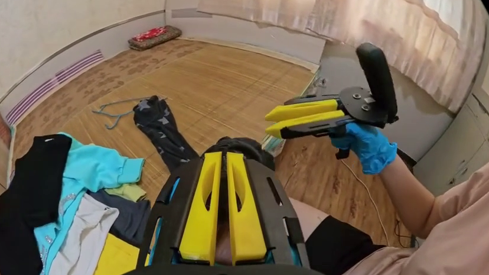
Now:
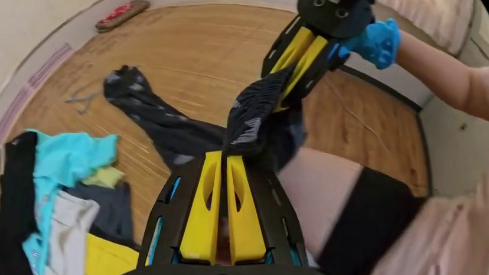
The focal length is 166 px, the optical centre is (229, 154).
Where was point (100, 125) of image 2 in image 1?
[128, 146]
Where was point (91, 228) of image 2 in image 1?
[111, 229]
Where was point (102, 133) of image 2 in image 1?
[129, 154]
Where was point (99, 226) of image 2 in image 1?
[119, 230]
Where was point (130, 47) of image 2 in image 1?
[160, 76]
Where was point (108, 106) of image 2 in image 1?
[137, 130]
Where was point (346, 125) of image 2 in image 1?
[340, 177]
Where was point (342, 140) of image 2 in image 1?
[332, 189]
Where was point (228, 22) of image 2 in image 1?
[248, 72]
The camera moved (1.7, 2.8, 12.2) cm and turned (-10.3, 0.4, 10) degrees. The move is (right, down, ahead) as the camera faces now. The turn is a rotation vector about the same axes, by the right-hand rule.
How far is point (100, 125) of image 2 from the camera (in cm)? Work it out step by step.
Match in image 1: (128, 146)
Lens distortion: too large to triangulate
Depth ≈ 44.8 cm
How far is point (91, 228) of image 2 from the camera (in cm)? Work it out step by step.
Match in image 1: (111, 229)
Lens distortion: too large to triangulate
Depth ≈ 26.3 cm
